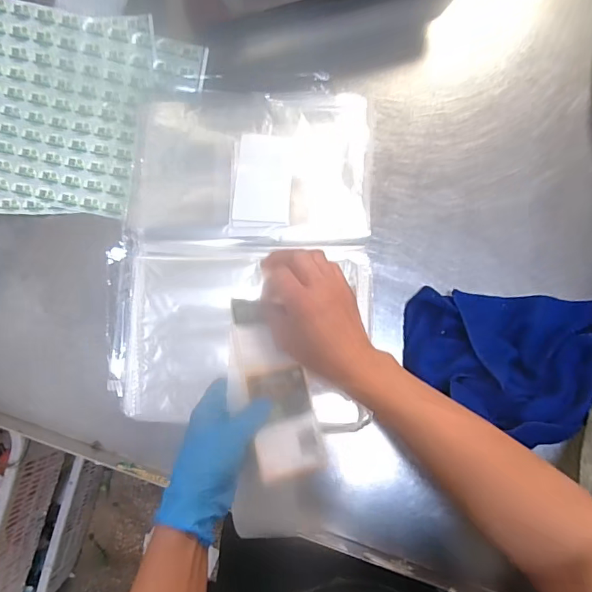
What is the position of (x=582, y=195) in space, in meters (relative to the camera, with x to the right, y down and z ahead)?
(0.297, -0.100, 0.528)

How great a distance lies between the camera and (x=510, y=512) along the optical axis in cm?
32.3

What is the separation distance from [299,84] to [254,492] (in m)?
0.46

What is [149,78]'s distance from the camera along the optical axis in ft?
1.72

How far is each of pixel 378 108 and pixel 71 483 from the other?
1.00m

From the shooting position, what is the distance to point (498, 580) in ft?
1.46

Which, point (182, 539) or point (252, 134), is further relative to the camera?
point (252, 134)

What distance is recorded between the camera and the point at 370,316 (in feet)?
1.60

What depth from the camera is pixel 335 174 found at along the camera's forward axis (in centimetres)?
49.7

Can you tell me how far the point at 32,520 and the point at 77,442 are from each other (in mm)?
627

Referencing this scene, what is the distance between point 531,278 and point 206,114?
0.40 m

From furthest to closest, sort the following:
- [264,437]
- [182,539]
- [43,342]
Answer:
1. [43,342]
2. [264,437]
3. [182,539]

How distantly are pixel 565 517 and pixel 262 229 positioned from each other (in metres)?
0.36

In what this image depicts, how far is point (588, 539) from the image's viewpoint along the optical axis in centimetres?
29.7

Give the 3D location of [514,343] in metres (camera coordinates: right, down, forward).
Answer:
(0.216, 0.052, 0.472)

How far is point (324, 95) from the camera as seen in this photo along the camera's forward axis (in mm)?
525

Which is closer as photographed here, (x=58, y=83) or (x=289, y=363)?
(x=289, y=363)

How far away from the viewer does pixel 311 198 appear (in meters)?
0.49

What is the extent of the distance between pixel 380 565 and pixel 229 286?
320mm

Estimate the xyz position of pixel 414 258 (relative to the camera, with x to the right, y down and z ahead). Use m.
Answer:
(0.124, -0.037, 0.506)

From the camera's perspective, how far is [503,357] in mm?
455

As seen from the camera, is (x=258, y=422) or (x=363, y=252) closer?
(x=258, y=422)

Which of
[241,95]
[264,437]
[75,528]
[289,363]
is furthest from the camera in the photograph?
[75,528]
